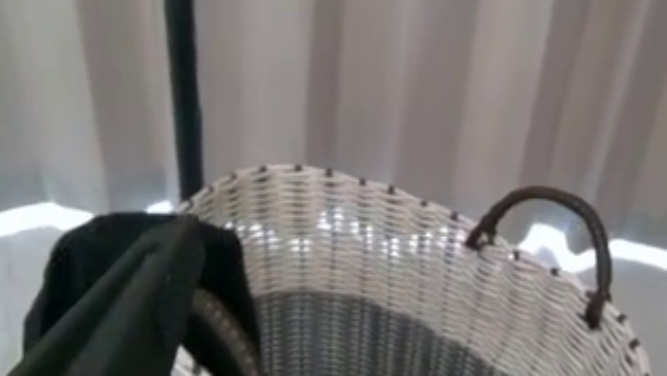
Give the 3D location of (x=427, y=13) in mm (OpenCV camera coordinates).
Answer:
(146, -264, 1052)

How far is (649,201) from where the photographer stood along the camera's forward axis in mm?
1219

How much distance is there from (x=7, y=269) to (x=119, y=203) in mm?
212

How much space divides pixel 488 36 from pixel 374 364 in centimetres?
57.2

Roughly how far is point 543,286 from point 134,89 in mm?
822

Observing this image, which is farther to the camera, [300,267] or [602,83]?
[602,83]

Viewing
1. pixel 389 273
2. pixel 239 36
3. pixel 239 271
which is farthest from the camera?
pixel 239 36

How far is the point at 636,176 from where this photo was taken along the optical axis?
46.87 inches

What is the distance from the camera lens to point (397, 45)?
3.562 ft

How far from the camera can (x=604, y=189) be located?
1.206 metres

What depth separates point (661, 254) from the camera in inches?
49.47

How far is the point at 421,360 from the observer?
0.725 m

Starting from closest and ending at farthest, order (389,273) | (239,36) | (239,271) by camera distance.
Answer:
(239,271) < (389,273) < (239,36)

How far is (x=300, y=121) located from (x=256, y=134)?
0.080 m

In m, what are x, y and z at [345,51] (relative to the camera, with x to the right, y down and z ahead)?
(0.023, -0.214, 1.103)

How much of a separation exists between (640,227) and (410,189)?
450 mm

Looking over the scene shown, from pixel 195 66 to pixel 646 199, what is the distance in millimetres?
916

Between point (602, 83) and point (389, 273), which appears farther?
point (602, 83)

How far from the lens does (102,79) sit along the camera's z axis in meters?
1.162

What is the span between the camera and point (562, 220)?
1.234 meters

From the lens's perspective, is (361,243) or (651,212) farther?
(651,212)

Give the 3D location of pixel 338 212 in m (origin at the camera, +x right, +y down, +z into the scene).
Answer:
(0.008, 0.026, 0.712)

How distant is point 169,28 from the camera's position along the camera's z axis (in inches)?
24.56
